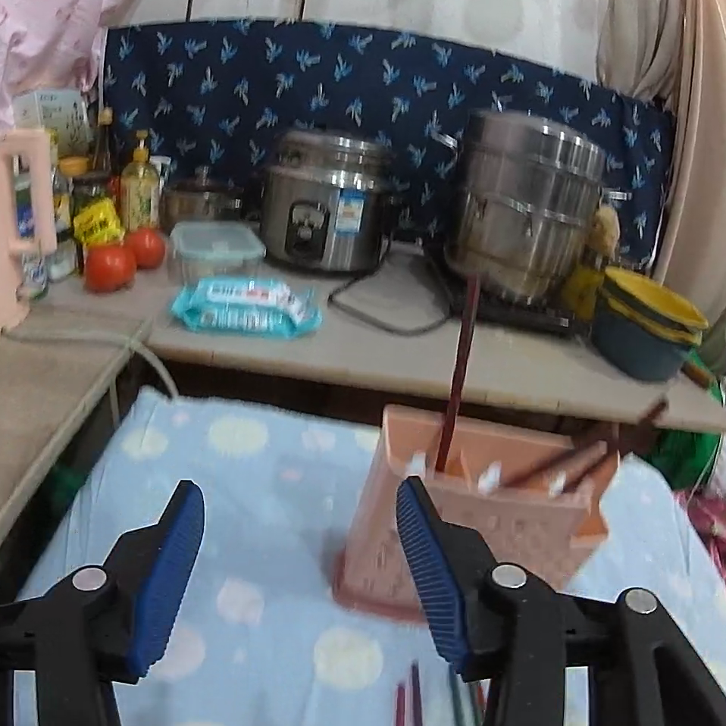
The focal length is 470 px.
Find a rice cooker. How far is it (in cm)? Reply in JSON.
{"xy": [327, 189], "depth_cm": 75.4}
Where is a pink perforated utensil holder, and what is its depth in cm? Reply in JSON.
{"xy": [542, 531], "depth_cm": 25.0}
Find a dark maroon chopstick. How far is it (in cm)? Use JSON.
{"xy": [454, 405], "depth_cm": 28.7}
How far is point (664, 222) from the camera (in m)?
0.854
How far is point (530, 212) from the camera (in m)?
0.651
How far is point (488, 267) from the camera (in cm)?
74.3
